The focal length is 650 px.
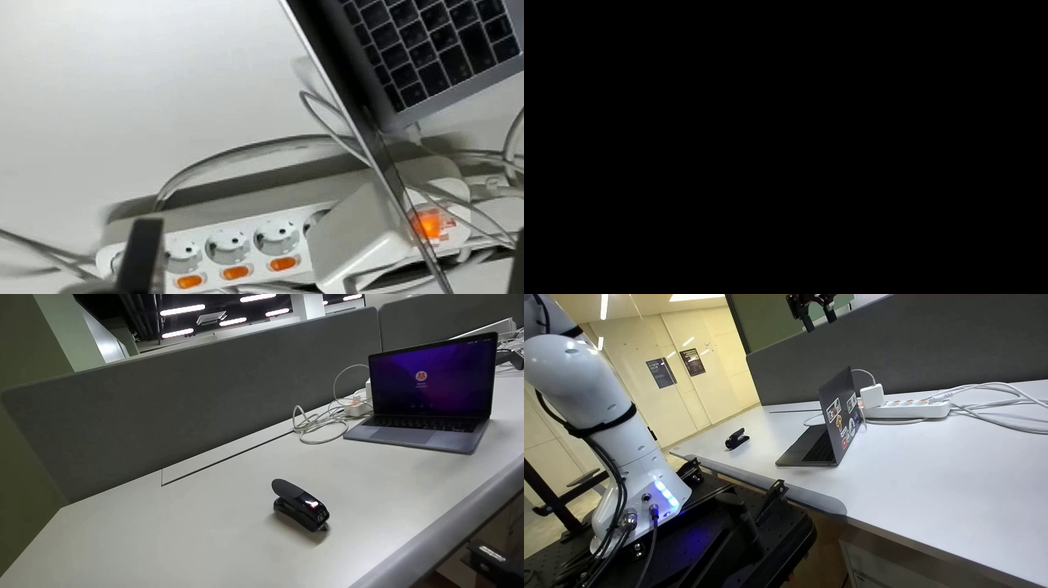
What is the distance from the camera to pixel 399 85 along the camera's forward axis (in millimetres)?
517

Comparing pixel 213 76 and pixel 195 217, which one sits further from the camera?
pixel 195 217

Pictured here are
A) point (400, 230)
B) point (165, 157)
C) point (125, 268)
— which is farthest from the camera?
point (165, 157)

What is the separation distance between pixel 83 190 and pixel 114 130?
69mm

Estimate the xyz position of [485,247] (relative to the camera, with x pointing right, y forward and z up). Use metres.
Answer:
(0.211, 0.626, -0.096)

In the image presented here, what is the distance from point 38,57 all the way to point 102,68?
0.049m

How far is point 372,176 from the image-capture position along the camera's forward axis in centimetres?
54.2

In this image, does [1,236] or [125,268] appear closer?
[125,268]

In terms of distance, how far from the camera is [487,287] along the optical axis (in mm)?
653

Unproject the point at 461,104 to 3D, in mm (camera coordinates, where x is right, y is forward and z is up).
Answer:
(160, 540, 34)

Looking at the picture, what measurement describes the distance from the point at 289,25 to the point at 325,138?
0.346 feet

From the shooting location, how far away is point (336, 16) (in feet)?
1.589

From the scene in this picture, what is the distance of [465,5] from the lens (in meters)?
0.487

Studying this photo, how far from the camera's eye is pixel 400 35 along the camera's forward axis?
19.51 inches

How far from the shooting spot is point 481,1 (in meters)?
0.487

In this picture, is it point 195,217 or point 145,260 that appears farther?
point 195,217

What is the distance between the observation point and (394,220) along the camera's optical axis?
0.462 m

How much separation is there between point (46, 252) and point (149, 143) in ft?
0.512

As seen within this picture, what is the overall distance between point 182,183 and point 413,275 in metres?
0.247

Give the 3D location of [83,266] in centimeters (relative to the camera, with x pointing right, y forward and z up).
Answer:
(-17.0, 60.7, -11.4)

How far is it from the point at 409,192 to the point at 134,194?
0.769 ft

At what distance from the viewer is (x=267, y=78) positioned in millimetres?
520

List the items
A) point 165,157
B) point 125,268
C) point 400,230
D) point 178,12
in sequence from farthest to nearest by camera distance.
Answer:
1. point 165,157
2. point 178,12
3. point 400,230
4. point 125,268
